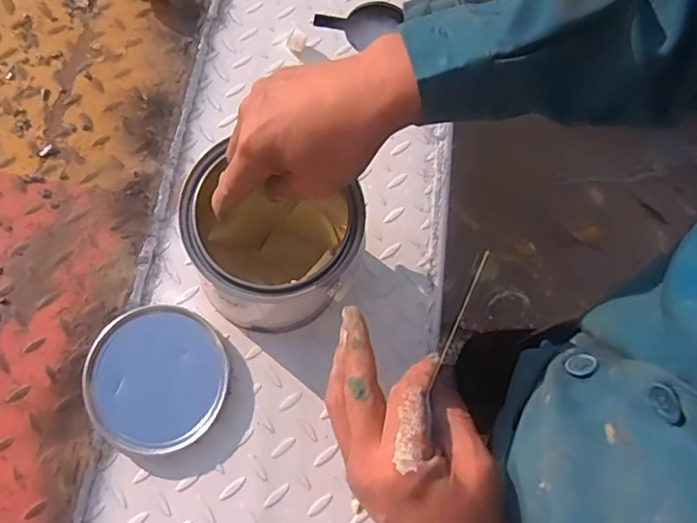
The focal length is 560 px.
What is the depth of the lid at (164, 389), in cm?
54.3
